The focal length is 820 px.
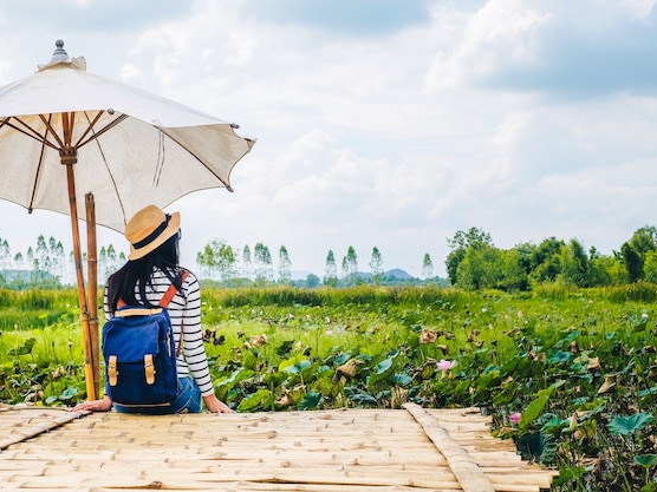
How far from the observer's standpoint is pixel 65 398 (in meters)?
5.83

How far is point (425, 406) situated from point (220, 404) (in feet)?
5.98

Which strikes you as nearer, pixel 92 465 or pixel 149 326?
pixel 92 465

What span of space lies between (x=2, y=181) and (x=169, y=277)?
288cm

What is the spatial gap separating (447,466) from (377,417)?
109 centimetres

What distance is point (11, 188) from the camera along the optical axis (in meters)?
6.35

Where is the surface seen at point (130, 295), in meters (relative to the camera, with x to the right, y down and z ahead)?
(-0.96, 0.24, 3.99)

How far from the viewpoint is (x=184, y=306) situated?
13.6ft

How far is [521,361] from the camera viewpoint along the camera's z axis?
17.9ft

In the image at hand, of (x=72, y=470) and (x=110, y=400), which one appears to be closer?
(x=72, y=470)

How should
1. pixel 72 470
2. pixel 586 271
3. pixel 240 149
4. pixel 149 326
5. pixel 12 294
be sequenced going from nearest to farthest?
pixel 72 470
pixel 149 326
pixel 240 149
pixel 12 294
pixel 586 271

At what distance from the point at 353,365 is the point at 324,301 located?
1054 cm

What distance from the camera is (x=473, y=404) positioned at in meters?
5.33

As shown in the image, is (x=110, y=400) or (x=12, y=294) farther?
(x=12, y=294)

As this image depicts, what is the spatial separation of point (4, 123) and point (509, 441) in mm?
3887

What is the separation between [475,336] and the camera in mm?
6677

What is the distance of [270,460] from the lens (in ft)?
10.1

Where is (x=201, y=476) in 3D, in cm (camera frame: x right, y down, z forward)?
(-45, 81, 288)

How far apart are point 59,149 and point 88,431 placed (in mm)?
2129

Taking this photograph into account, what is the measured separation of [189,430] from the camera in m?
3.79

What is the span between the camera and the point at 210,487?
2.75m

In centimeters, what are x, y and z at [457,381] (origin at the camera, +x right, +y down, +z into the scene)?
(90, 95, 571)

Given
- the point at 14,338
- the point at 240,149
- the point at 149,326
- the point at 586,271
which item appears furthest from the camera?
the point at 586,271
